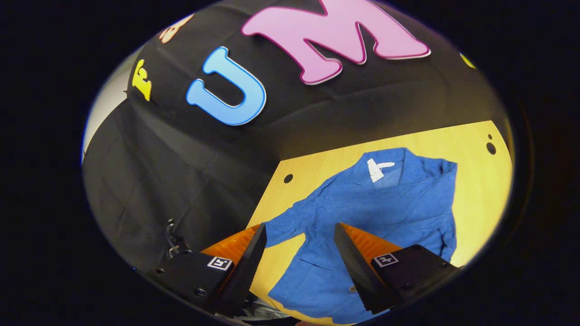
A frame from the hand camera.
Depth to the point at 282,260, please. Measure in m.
0.402 m

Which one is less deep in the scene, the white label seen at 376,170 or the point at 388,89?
the point at 388,89

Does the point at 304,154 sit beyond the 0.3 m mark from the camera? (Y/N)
Y

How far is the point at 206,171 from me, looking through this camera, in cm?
78.7 cm

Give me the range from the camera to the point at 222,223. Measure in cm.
90.2 cm

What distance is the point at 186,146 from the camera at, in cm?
68.8 cm

